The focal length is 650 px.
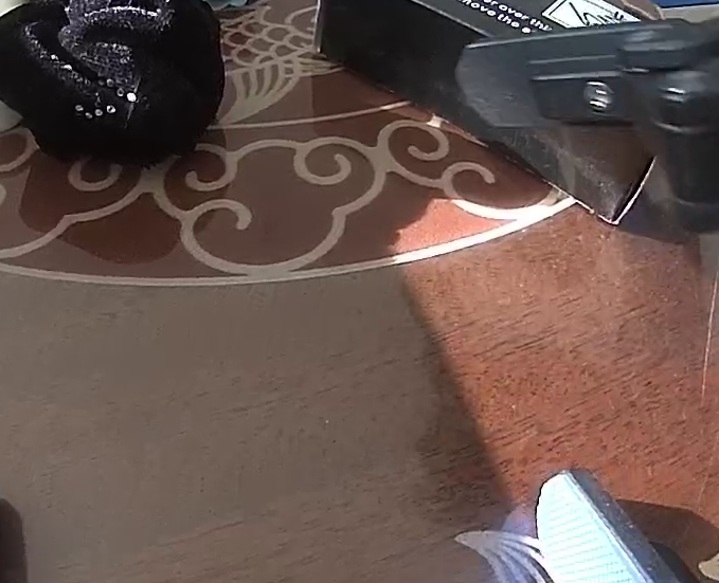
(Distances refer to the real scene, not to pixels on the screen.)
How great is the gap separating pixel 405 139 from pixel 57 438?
11.4 cm

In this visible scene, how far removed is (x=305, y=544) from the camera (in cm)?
10.8

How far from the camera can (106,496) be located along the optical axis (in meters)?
0.108

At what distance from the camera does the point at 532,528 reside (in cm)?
11.5

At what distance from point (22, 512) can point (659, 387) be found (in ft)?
0.441

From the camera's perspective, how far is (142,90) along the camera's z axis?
13.1cm

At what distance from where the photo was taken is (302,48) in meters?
0.190

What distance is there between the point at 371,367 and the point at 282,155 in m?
0.063

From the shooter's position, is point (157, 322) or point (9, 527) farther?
point (157, 322)

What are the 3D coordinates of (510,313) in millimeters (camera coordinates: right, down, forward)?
(34, 5, 142)

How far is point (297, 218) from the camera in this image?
0.494 ft

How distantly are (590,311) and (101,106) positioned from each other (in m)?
0.118

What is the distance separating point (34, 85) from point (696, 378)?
0.540ft

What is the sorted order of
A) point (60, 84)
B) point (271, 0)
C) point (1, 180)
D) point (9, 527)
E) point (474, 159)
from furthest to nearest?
1. point (271, 0)
2. point (474, 159)
3. point (1, 180)
4. point (60, 84)
5. point (9, 527)

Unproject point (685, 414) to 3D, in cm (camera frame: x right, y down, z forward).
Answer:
(7.5, 2.7, 13.3)

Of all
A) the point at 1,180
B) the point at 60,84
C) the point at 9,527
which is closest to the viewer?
the point at 9,527

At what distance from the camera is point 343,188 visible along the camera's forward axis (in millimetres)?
158

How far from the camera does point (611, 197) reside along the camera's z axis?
15.6 cm

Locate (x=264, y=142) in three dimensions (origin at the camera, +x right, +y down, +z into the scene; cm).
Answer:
(-2.4, -3.8, 16.4)

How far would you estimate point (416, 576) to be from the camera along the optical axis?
0.353 ft

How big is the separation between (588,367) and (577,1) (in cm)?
10.2

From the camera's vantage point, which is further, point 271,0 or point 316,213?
point 271,0

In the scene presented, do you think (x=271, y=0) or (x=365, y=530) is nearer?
(x=365, y=530)
